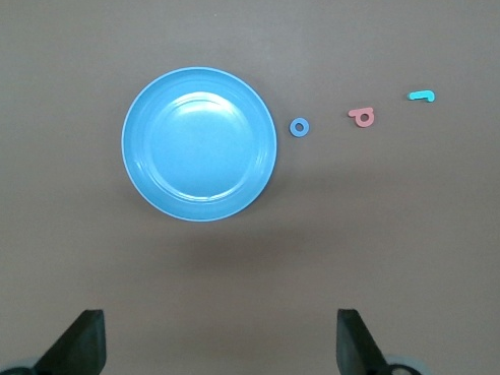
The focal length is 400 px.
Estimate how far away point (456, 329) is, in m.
0.569
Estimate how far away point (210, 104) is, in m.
0.512
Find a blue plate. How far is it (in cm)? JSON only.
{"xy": [199, 159], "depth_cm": 52.3}
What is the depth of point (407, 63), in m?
0.512
